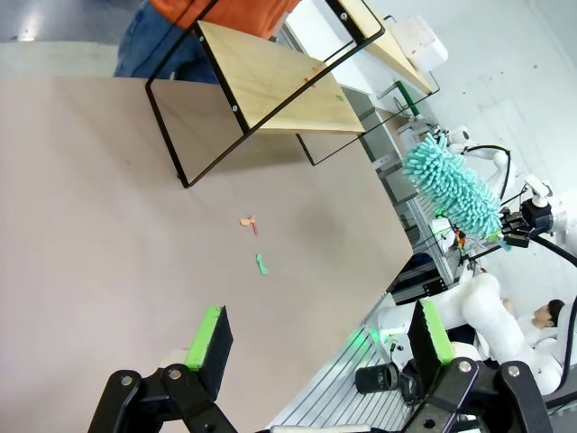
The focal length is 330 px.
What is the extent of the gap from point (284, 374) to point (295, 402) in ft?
0.759

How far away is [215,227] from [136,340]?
21.9 cm

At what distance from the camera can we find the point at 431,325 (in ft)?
0.397

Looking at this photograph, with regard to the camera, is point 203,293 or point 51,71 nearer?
point 203,293

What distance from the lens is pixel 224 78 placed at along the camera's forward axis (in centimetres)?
39.4

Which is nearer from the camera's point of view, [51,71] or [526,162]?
[51,71]

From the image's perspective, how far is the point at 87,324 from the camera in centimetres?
30.4

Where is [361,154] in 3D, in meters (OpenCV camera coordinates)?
(0.248, -0.228, 1.083)

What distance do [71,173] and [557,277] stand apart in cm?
456.1

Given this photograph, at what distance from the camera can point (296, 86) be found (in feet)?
1.751

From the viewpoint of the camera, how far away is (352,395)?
30.99 inches

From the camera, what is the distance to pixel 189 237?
0.459 meters

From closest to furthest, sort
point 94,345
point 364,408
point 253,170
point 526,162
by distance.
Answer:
point 94,345, point 253,170, point 364,408, point 526,162

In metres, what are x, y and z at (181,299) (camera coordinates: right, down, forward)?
(-0.142, 0.104, 0.410)

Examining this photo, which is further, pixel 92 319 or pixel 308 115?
pixel 308 115

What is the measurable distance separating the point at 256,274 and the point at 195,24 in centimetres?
39.9

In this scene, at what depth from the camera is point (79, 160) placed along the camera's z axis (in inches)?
14.41

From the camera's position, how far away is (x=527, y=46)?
9.122ft

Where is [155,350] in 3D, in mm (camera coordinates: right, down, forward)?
(-161, 156, 352)

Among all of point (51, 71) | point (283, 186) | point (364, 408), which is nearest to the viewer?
point (283, 186)

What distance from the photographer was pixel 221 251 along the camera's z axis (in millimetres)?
493

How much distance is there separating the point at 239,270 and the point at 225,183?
0.155 meters

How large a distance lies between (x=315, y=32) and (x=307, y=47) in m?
0.256
